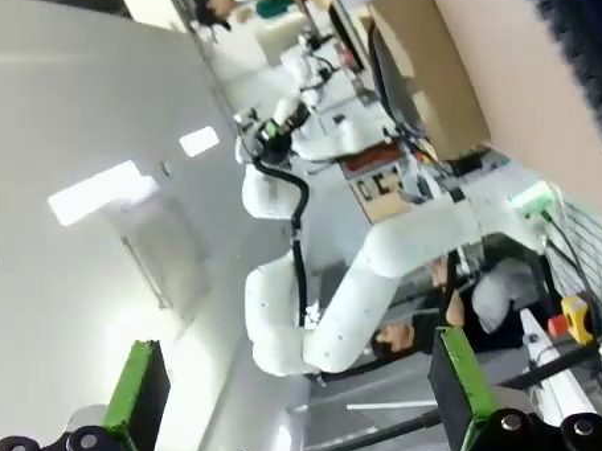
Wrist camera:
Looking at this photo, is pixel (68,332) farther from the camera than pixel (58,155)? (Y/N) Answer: N
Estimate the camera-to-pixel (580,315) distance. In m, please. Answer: about 0.83 m
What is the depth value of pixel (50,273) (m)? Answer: about 2.27 m
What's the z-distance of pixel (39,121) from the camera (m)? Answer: about 2.61 m
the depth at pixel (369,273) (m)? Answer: about 0.95 m
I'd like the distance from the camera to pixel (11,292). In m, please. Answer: about 1.95 m
